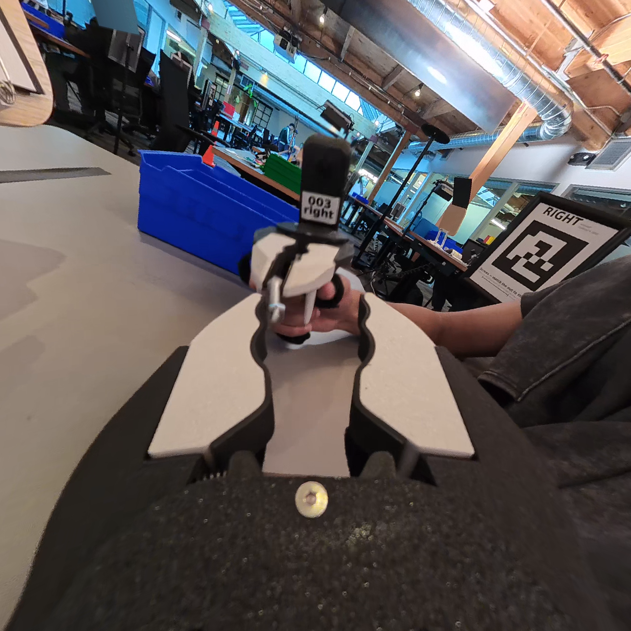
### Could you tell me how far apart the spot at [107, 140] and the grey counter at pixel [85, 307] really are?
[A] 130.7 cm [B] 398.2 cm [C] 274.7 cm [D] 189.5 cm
B

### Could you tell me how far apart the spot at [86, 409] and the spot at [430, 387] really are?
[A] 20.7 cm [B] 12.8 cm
A

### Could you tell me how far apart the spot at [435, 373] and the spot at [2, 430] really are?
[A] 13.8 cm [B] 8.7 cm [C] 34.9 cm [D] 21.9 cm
D

